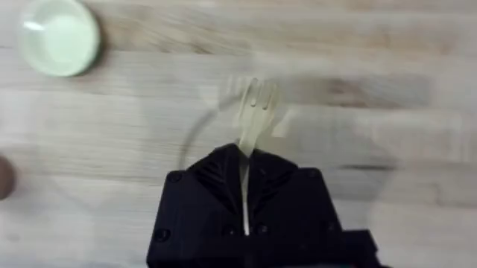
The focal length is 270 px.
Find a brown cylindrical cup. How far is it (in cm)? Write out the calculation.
Location: (7, 170)
Edges: (7, 160), (7, 196)
Apparent size = 196 − 160 = 36 px
Physical size ≈ 4.0 cm
Distance = focal length × physical size ÷ apparent size = 270 × 4.0 ÷ 36 = 30.0 cm
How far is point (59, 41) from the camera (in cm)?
27.1
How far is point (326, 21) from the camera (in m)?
0.259
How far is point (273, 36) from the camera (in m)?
0.263
